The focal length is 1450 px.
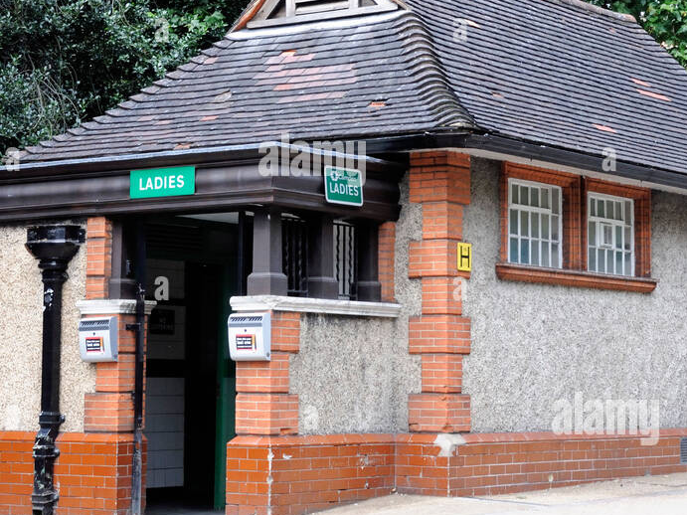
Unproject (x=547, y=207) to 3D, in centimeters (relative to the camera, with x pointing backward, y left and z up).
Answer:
(-1533, -215, 53)

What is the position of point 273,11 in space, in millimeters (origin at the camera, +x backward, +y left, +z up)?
(-16850, 813, 2873)

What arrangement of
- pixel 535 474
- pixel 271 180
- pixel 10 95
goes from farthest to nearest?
pixel 10 95 > pixel 535 474 > pixel 271 180

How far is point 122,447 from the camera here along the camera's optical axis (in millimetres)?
13074

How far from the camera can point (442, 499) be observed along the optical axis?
44.1 ft

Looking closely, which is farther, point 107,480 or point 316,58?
point 316,58

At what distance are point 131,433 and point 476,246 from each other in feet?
12.3

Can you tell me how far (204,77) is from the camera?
1632 centimetres

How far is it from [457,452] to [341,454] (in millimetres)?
1204

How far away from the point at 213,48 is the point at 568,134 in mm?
4397

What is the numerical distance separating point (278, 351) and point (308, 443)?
91 centimetres

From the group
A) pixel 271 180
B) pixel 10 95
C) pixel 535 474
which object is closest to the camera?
pixel 271 180

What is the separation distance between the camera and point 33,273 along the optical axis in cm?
1378

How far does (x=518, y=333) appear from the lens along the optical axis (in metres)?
14.6

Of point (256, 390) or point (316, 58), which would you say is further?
point (316, 58)

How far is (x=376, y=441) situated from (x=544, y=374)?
2262mm

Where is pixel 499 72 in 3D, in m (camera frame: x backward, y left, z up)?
(-16.10, -1.73, 2.06)

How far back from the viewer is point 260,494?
40.5ft

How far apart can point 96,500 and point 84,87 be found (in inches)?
399

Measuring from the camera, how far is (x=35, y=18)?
813 inches

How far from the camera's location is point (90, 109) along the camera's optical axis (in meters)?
21.7

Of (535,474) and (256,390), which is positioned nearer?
(256,390)

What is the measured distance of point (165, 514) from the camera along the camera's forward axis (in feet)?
45.1
